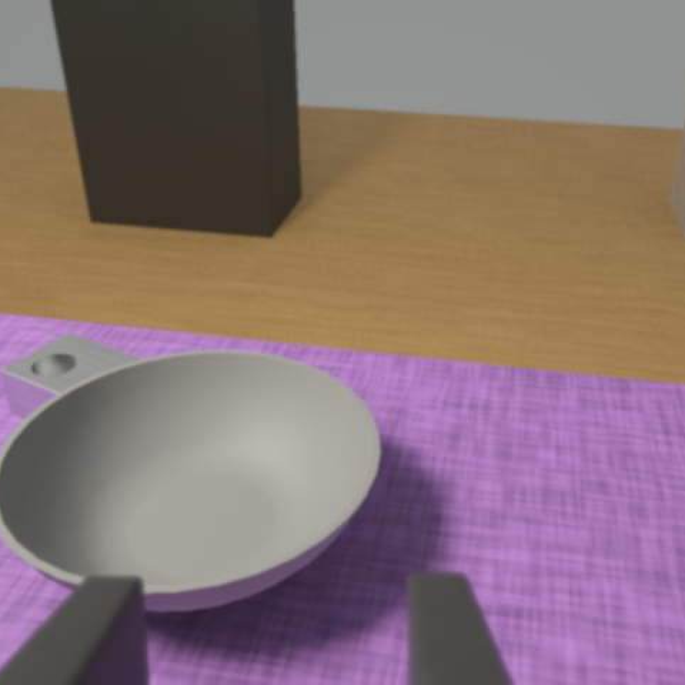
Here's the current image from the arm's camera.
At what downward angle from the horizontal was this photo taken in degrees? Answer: ~30°.
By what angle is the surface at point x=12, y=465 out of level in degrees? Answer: ~68°.
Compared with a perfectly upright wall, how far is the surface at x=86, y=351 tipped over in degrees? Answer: ~90°.
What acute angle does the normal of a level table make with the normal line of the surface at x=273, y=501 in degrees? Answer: ~3°.
